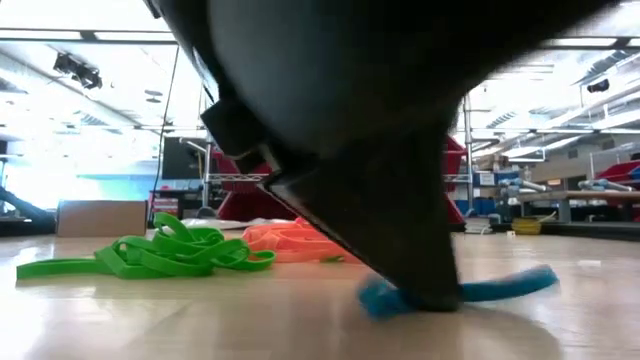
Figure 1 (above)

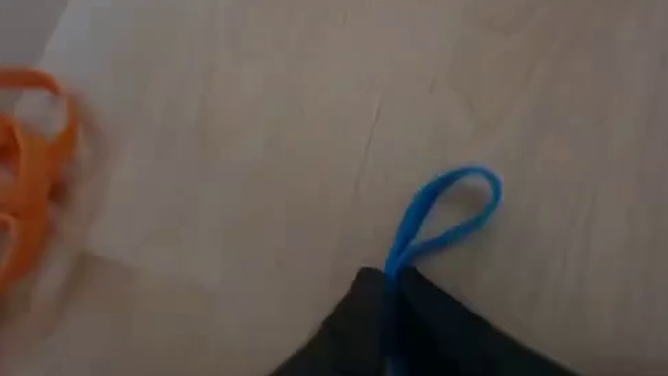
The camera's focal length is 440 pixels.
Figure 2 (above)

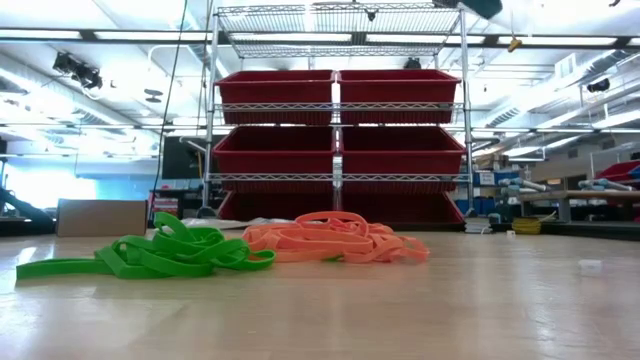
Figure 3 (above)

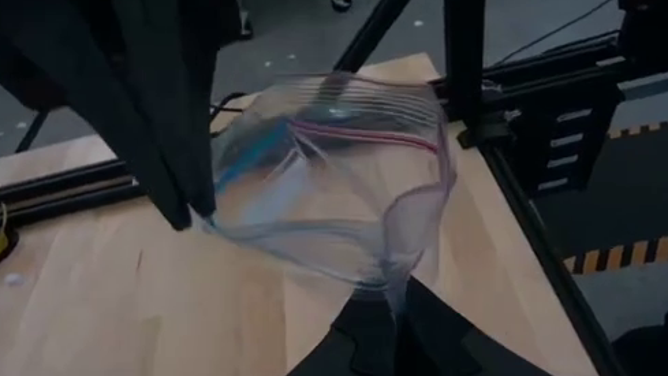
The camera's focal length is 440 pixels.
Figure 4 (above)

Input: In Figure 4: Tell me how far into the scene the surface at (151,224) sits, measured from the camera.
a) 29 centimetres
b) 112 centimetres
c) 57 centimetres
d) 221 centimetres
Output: c
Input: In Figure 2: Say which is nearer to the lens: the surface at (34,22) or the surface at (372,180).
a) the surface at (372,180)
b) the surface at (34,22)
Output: a
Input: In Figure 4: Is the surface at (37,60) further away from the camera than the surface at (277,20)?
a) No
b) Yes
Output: a
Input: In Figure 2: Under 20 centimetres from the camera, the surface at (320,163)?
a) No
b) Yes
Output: b
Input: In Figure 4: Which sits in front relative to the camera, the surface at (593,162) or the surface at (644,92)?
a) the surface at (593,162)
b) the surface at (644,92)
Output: a
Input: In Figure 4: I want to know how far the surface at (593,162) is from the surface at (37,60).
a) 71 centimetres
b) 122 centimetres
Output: a
